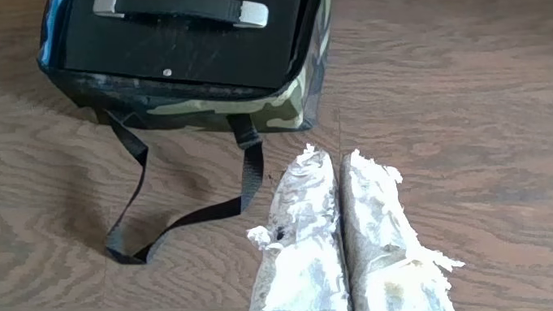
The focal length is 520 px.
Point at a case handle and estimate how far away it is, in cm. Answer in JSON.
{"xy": [116, 2], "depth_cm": 58.6}
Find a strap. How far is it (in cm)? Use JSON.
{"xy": [232, 208], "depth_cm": 66.6}
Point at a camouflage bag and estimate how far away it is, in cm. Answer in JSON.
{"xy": [135, 102], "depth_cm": 57.4}
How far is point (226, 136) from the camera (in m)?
0.707
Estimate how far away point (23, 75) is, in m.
0.749
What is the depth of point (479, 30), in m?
0.716
